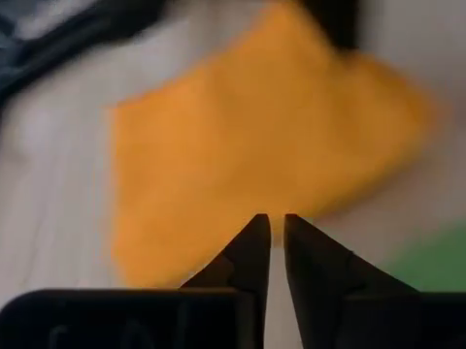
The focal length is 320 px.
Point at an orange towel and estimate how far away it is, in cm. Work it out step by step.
Location: (273, 134)
Edge pixels: (114, 235), (372, 59)
Size in pixels = √((372 - 114)² + (235 - 59)²) = 312 px
Real size ≈ 21.2 cm
Distance from the camera = focal length · real size / size in pixels = 320 · 21.2 / 312 = 21.7 cm
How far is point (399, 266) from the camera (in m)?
0.14
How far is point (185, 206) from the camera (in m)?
0.21
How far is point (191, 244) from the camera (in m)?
0.20
